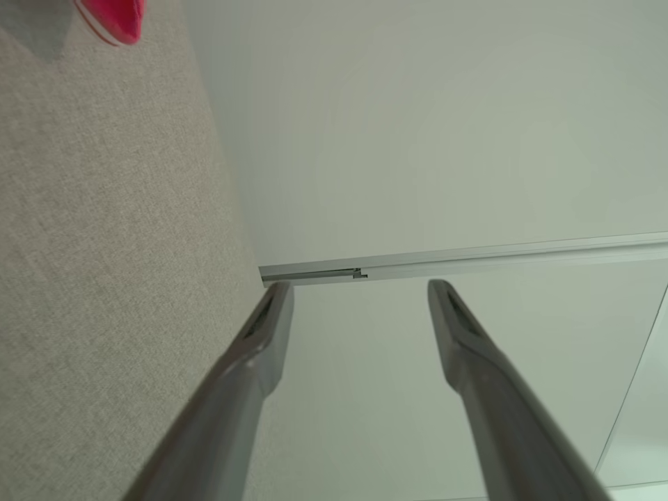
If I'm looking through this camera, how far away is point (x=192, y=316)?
26.7 cm
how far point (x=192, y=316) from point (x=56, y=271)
11.3 cm
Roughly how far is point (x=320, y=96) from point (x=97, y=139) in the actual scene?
48.2 cm
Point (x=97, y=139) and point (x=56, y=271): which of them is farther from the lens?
point (x=97, y=139)
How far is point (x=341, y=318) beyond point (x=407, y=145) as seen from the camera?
19.9 cm
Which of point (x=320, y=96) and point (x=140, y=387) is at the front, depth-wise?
point (x=140, y=387)
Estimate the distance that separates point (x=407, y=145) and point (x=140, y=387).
58.2 cm
